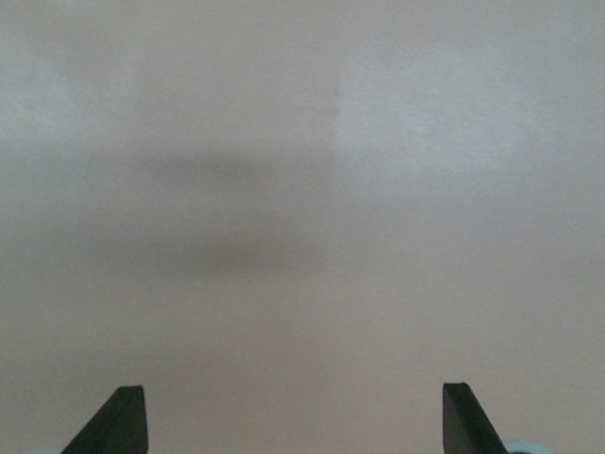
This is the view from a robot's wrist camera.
Pixel (211,393) and pixel (469,320): distance?
[A] 148 mm
[B] 1155 mm
[C] 582 mm
[D] 294 mm
=> [D]
Can you tell how far pixel (211,393) is from the camera?
[A] 1039 mm
[B] 570 mm
[C] 1896 mm
[D] 3457 mm
=> [B]
What depth does the camera see pixel (469,320) at?
[A] 537 mm
[B] 1152 mm
=> [A]
Range to pixel (232,310)?
[A] 2322 mm
[B] 270 mm
[C] 1133 mm
[D] 553 mm
=> [D]
Compute the depth of pixel (346,154) in camera coordinates.
[A] 518 mm
[B] 1081 mm
=> [A]
Estimate the distance that separates pixel (565,134) and pixel (232,310).
[A] 231 mm
[B] 396 mm
=> [B]
Distance from pixel (483,221) to pixel (346,154)?
[A] 160 mm
[B] 322 mm
=> [A]
